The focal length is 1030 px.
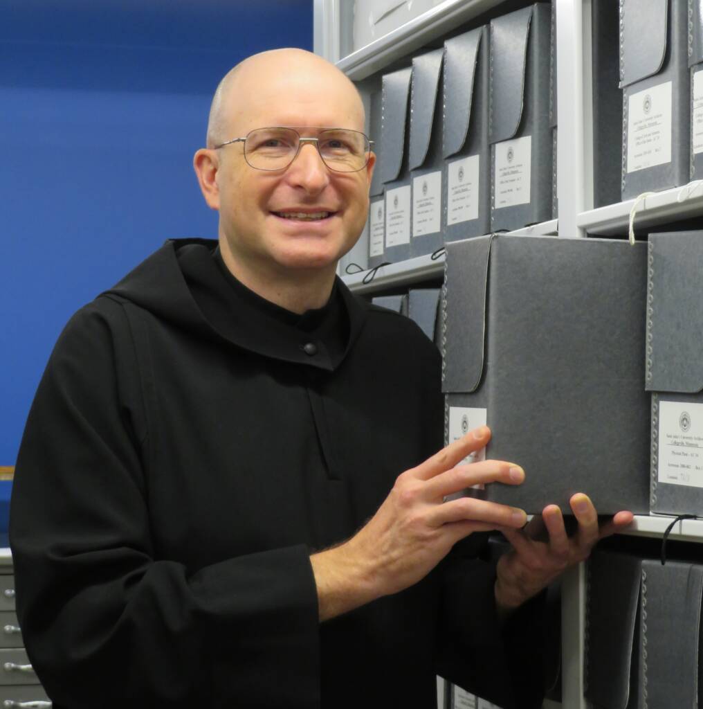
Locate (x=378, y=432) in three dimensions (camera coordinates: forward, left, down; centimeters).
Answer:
(143, -4, 11)

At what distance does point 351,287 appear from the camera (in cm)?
198

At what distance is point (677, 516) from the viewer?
1.18 m

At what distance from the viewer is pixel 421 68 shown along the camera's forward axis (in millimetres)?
1755

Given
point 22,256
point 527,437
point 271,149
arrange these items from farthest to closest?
point 22,256 > point 271,149 > point 527,437

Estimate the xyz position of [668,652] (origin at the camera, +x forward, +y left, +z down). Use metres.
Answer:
(1.19, -0.36, 0.34)

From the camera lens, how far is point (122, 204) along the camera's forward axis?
3020 mm

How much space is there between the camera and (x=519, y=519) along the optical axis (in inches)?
43.5

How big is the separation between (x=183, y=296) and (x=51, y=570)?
38 centimetres

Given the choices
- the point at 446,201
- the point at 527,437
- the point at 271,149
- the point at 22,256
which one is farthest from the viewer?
the point at 22,256

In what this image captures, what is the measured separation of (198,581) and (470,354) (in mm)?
403

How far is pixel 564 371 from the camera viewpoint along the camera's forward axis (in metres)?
1.17

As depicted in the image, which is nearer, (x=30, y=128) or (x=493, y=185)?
(x=493, y=185)

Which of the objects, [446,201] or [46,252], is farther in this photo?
[46,252]

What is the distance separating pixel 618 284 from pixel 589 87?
326 millimetres

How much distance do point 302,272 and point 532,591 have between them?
1.71 feet

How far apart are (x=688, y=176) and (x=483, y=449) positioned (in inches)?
16.1

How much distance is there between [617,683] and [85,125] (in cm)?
234

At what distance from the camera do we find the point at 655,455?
3.97ft

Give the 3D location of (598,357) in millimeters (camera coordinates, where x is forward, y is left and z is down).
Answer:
(1197, -286, 4)

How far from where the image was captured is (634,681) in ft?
4.09

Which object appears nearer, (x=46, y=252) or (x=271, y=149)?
(x=271, y=149)

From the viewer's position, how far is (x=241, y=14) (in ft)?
10.3
